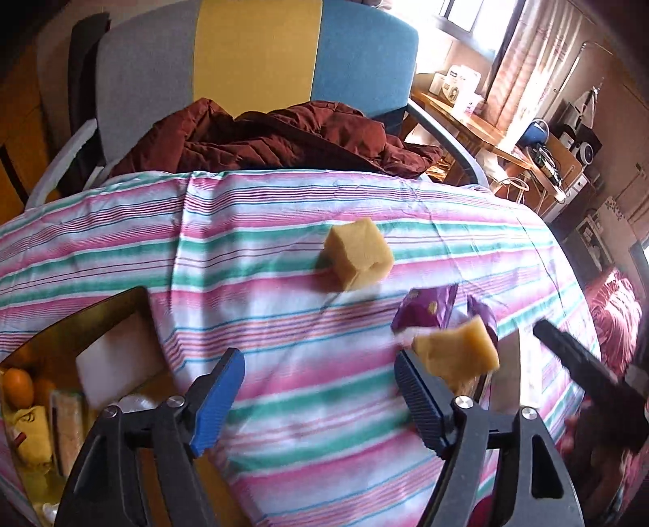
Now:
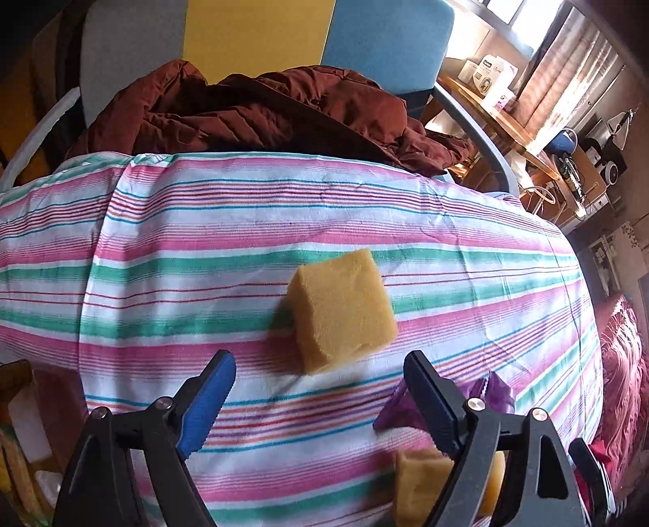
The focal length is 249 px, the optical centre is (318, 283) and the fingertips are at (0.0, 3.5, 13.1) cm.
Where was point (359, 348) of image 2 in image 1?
[373, 267]
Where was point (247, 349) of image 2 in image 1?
[304, 279]
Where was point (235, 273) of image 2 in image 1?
[289, 238]
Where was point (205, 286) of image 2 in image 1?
[271, 246]
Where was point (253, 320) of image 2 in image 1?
[306, 263]
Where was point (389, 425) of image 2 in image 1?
[401, 326]
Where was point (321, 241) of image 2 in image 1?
[339, 219]
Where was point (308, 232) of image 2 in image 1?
[330, 214]
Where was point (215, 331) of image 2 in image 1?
[282, 270]
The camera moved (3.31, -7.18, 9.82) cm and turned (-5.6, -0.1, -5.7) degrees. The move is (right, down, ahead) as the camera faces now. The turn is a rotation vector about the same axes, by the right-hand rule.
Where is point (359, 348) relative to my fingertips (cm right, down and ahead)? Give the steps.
In image 1: (373, 267)
Lens distortion: small
With the camera's turn undone = (373, 267) rotated by (5.6, 0.1, 5.7) degrees = (377, 248)
Parallax in y = 248 − 348 = -100 px
Pixels from centre = 248 − 283 = -35 px
Depth = (focal length × move down − pixels from centre × move ahead) ÷ parallax = (249 × (-7.18) − (-35) × 9.82) ÷ (-100) = (-1787.82 − (-343.7)) ÷ (-100) = -1444.12 ÷ (-100) = 14.4 cm
Right of the camera = (x − centre x) × depth ÷ focal length = (359 − 318) × 14.4 ÷ 249 = 2.4 cm
Down from the camera = (y − centre y) × depth ÷ focal length = (348 − 283) × 14.4 ÷ 249 = 3.8 cm
From the fingertips = (right, down, depth) − fingertips = (2.4, 3.8, 14.4) − (0.0, 3.5, 13.1) = (2.4, 0.3, 1.3) cm
If I closed now, would that point be between the fingertips? maybe
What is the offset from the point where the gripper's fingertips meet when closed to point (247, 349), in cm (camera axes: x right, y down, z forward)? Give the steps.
In image 1: (304, 279)
Lens distortion: small
With the camera's turn undone = (304, 279) rotated by (5.6, 0.1, 5.7) degrees = (306, 253)
Parallax in y = 253 − 349 = -96 px
Pixels from centre = 253 − 283 = -30 px
Depth = (focal length × move down − pixels from centre × move ahead) ÷ parallax = (249 × (-7.18) − (-30) × 9.82) ÷ (-96) = (-1787.82 − (-294.6)) ÷ (-96) = -1493.22 ÷ (-96) = 15.6 cm
Right of the camera ≈ -4.7 cm
Down from the camera ≈ 4.4 cm
From the fingertips = (right, down, depth) − fingertips = (-4.7, 4.4, 15.6) − (0.0, 3.5, 13.1) = (-4.7, 0.9, 2.5) cm
If I closed now, would that point be between the fingertips? no
